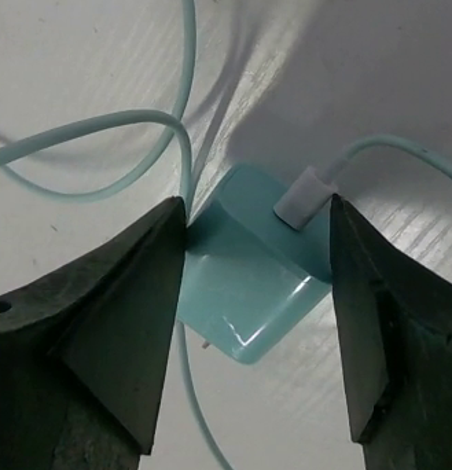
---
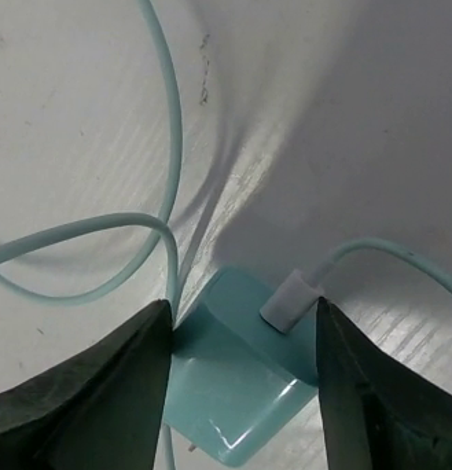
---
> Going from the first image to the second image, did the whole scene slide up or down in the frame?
down
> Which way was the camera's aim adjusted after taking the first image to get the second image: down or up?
up
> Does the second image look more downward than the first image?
no
